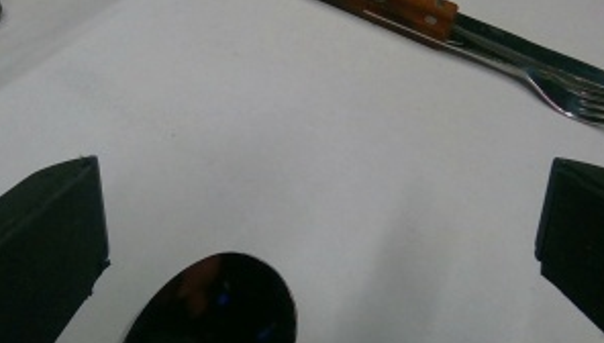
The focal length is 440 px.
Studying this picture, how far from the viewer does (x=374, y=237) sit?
0.148 metres

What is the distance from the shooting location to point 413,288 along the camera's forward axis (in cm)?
14.0

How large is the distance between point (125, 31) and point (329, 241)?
12.7cm

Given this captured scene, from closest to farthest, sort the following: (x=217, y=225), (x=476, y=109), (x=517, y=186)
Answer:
1. (x=217, y=225)
2. (x=517, y=186)
3. (x=476, y=109)

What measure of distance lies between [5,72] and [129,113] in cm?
5.3

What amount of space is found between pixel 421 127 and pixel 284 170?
0.202 ft

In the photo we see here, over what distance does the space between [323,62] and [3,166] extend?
0.129 metres

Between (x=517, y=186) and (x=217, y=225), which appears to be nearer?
(x=217, y=225)

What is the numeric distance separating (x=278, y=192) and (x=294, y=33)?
88 mm

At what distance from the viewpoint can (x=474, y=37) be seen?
21.2 centimetres

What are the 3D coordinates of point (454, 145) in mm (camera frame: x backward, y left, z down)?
(-178, -60, -10)

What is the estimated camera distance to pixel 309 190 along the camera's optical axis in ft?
0.507

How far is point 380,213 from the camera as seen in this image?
0.505ft

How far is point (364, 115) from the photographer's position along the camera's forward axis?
179 mm

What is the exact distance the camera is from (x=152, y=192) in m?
0.144

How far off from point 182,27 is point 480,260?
15.3cm

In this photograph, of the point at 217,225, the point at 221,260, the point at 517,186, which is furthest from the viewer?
the point at 517,186

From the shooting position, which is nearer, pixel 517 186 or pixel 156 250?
pixel 156 250

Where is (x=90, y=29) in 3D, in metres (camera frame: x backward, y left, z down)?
(-0.184, 0.092, -0.062)

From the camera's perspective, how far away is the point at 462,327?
0.135m

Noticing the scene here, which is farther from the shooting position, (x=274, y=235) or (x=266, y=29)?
(x=266, y=29)

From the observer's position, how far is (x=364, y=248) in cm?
14.5

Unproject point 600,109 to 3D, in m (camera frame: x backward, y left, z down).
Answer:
(-0.196, -0.130, -0.027)
